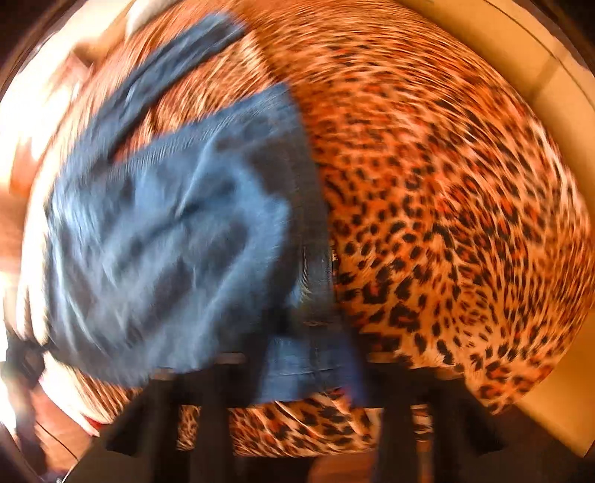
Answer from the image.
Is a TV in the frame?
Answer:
no
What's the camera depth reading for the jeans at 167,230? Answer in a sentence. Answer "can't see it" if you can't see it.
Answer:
Along the camera's viewing axis, the jeans at 167,230 is 14.1 centimetres out.
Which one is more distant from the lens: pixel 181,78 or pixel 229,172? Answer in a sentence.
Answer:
Between pixel 181,78 and pixel 229,172, the more distant from the lens is pixel 181,78.
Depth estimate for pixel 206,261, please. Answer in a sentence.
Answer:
The estimated depth of pixel 206,261 from the camera is 13.2 centimetres.
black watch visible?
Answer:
no
